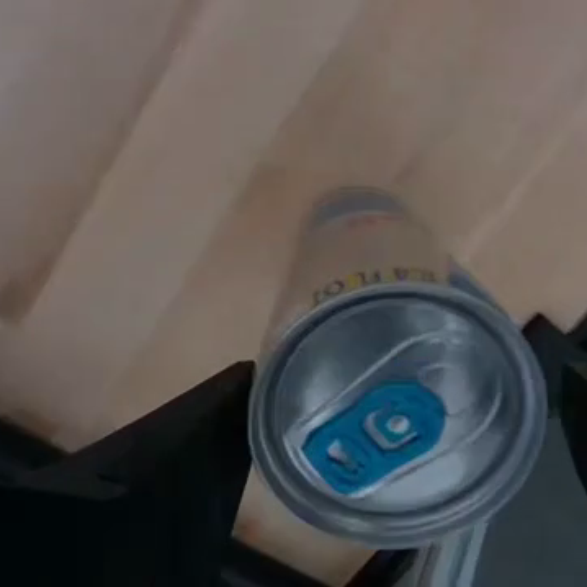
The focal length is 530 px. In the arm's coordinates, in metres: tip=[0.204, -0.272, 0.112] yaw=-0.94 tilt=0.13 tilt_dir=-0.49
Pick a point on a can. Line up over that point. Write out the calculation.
Can: at (399, 401)
Where the gripper would land: (417, 391)
Error right in the picture ≈ -0.006 m
Error up in the picture ≈ 0.005 m
Picture right, in the arm's axes = (cos(yaw), sin(yaw)) = (cos(-0.94), sin(-0.94)) = (0.590, -0.808)
Picture up, in the arm's axes = (-sin(yaw), cos(yaw)) = (0.808, 0.590)
Move = error right × picture right + error up × picture up = -0.006 × (0.590, -0.808) + 0.005 × (0.808, 0.590) = (0.001, 0.008) m
Target = tip + move = (0.204, -0.272) + (0.001, 0.008) = (0.205, -0.264) m
Length of the move = √(0.001² + 0.008²) = 0.008 m
Lined up before the move (within 0.02 m)? 0.008 < 0.02, so yes
